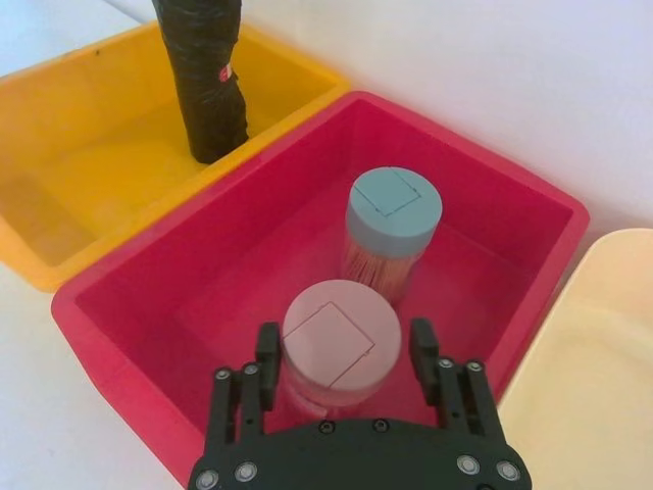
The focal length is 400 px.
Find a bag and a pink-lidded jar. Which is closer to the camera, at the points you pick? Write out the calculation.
Bag: at (210, 82), depth ≈ 26.9 cm
Pink-lidded jar: at (339, 340), depth ≈ 15.9 cm
Comparison: 15.9 < 26.9
Answer: pink-lidded jar
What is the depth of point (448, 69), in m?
0.28
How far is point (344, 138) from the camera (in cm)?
30.0
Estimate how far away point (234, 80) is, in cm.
28.6
